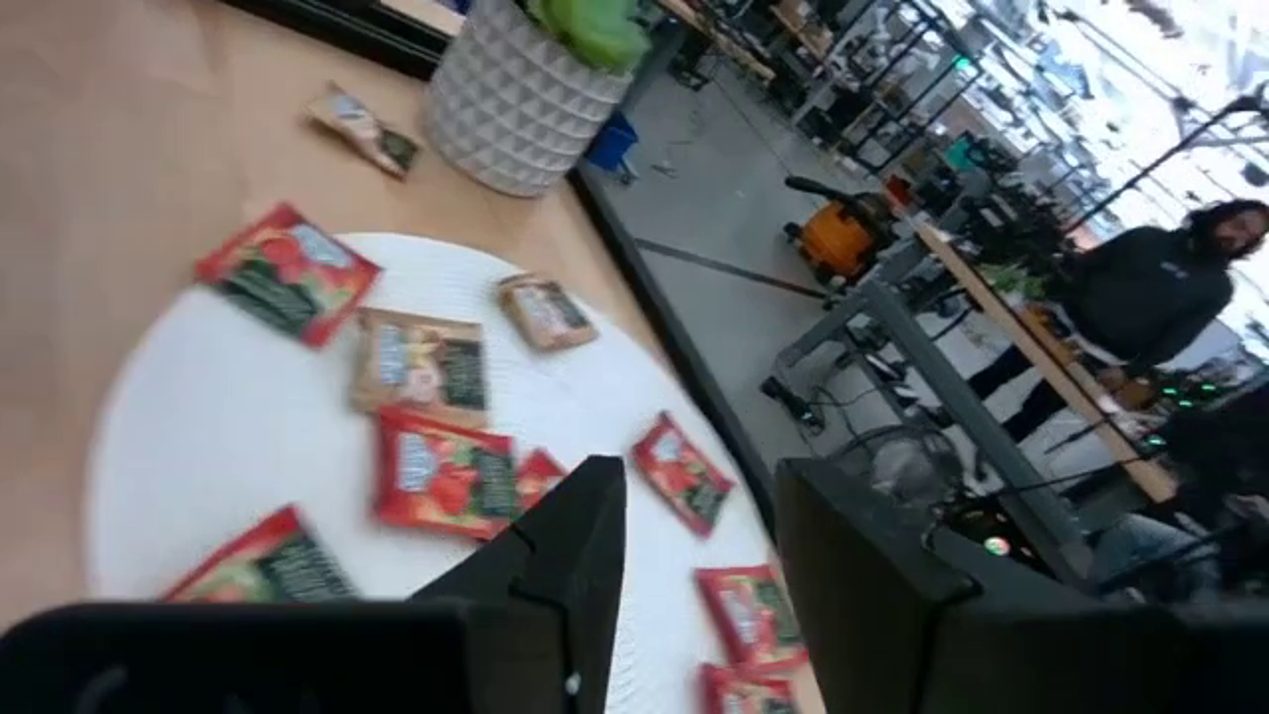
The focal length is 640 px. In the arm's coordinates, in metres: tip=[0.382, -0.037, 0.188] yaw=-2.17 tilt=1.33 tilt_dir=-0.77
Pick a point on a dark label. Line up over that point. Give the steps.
Dark label: pixel (461, 356)
Where the gripper would land: below the image
Offset right in the image ≈ -0.012 m
Offset up in the image ≈ 0.217 m
Image right, in the arm's axes = (cos(yaw), sin(yaw)) = (cos(-2.17), sin(-2.17)) = (-0.564, -0.826)
Image up, in the arm's axes = (-sin(yaw), cos(yaw)) = (0.826, -0.564)
Move = offset right × image right + offset up × image up = -0.012 × (-0.564, -0.826) + 0.217 × (0.826, -0.564) = (0.186, -0.112) m
New position = tip + move = (0.382, -0.037) + (0.186, -0.112) = (0.568, -0.149) m
Distance to move = √(0.186² + (-0.112)²) = 0.217 m
Lined up before moving (within 0.02 m)? 0.217 ≥ 0.02, so no
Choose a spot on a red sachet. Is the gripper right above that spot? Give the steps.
Red sachet: pixel (677, 467)
Where the gripper would land: below the image
Offset right in the image ≈ 0.149 m
Offset up in the image ≈ 0.223 m
Image right, in the arm's axes = (cos(yaw), sin(yaw)) = (cos(-2.17), sin(-2.17)) = (-0.564, -0.826)
Image up, in the arm's axes = (-sin(yaw), cos(yaw)) = (0.826, -0.564)
Move = offset right × image right + offset up × image up = 0.149 × (-0.564, -0.826) + 0.223 × (0.826, -0.564) = (0.100, -0.249) m
New position = tip + move = (0.382, -0.037) + (0.100, -0.249) = (0.482, -0.286) m
Distance to move = √(0.100² + (-0.249)²) = 0.268 m
Lined up (within 0.02 m)? 0.268 ≥ 0.02, so no
